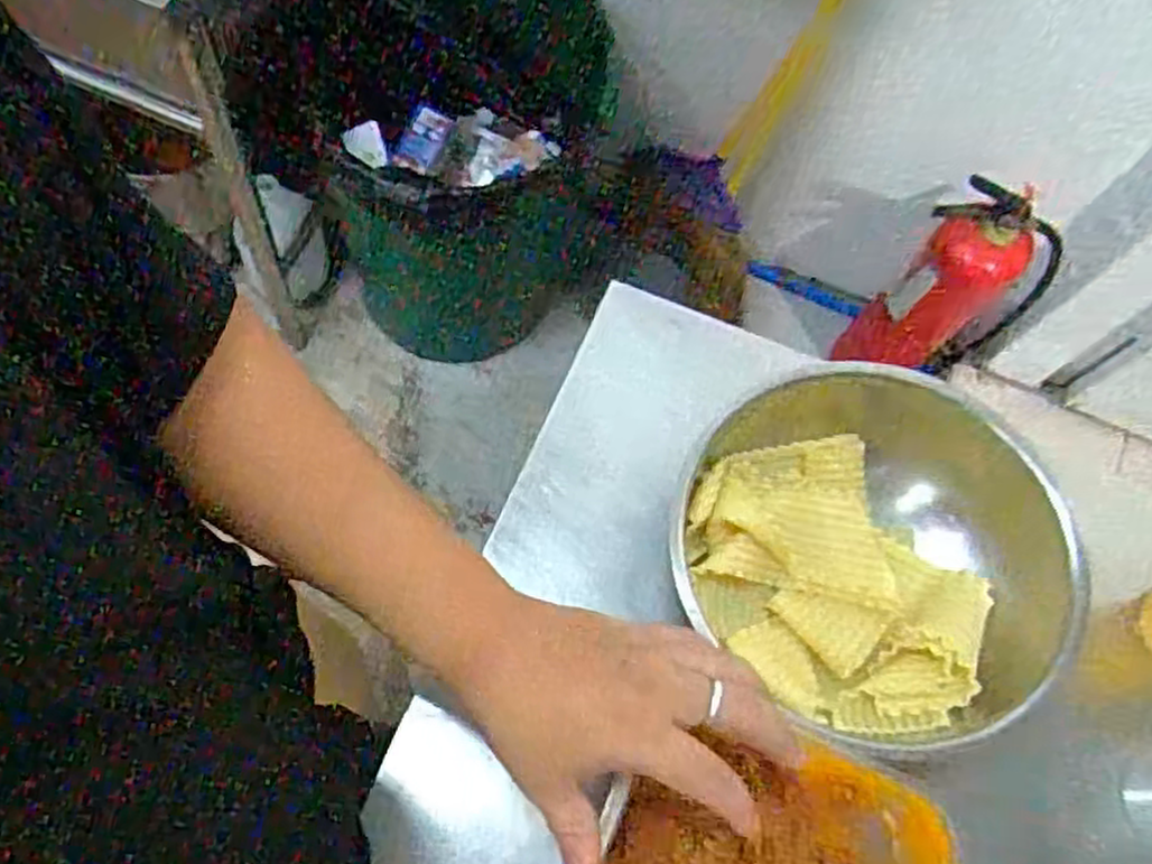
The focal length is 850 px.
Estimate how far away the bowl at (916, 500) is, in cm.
60.7
